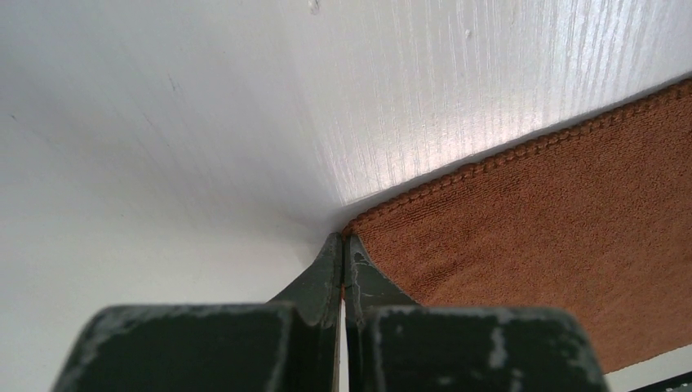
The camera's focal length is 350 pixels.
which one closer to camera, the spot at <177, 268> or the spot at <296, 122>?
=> The closer one is the spot at <296, 122>.
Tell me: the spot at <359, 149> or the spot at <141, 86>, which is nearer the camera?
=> Going with the spot at <141, 86>.
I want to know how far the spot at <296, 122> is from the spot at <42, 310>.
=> Looks like 13.2 cm.
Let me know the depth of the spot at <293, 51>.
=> 10.0 cm from the camera.
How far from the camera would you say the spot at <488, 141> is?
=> About 13.5 cm from the camera.
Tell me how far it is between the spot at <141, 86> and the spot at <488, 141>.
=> My estimate is 11.8 cm.
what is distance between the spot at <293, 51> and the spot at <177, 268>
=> Around 9.8 cm, point to point.
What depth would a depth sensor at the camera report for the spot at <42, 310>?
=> Estimated at 14.1 cm.
